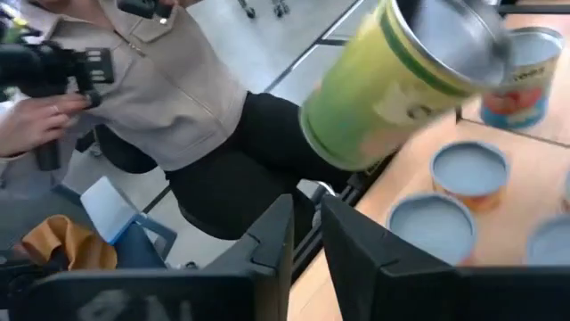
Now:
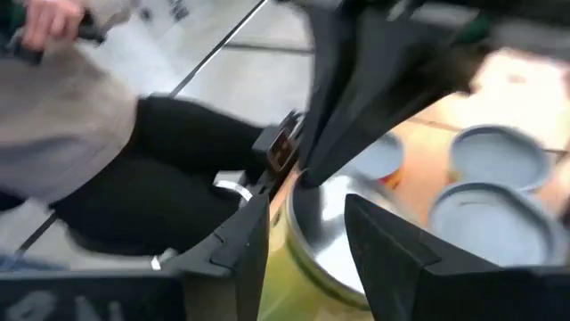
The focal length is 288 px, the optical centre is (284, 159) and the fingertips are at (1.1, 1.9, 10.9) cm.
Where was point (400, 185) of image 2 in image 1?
[499, 207]
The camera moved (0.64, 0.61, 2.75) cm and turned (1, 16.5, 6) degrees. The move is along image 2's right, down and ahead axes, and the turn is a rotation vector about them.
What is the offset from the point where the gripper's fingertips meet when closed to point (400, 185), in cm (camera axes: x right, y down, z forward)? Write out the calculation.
Match in image 1: (499, 207)
Lens distortion: small
With the camera's turn undone = (499, 207) rotated by (-1, -16.5, -6) degrees = (394, 189)
Shift in x = 394 - 400 = -6 px, too small to triangulate
Depth ≈ 28.3 cm
Right of the camera = (x - centre x) × depth / focal length = (400 - 284) × 28.3 / 288 = 11.4 cm
Down from the camera = (y - centre y) × depth / focal length = (185 - 159) × 28.3 / 288 = 2.6 cm
Offset = (right, down, depth) - fingertips = (11.4, 2.6, 28.3) - (1.1, 1.9, 10.9) = (10.3, 0.7, 17.4) cm
Between the fingers? no
